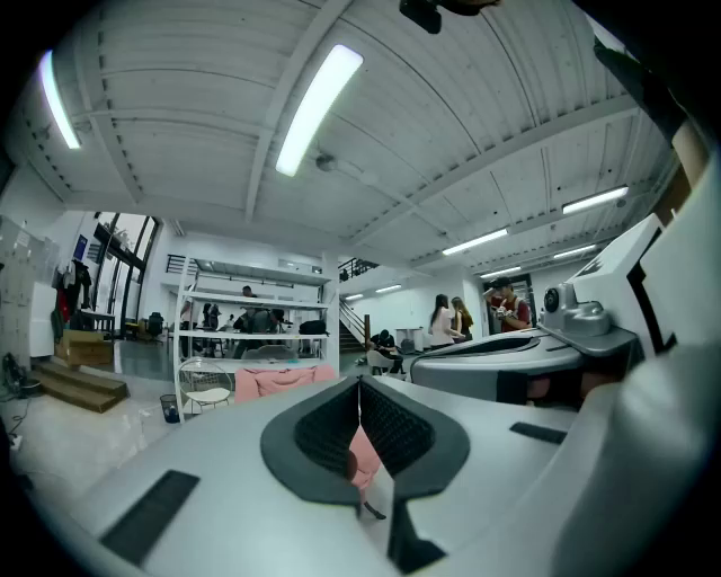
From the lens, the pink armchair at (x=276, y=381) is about 36.5 inches away.
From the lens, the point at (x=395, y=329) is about 215.4 inches away.
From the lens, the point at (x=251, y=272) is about 82.7 inches away.
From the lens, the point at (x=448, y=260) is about 179.7 inches away.
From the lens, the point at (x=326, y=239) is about 127.3 inches away.
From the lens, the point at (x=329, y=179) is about 76.9 inches away.
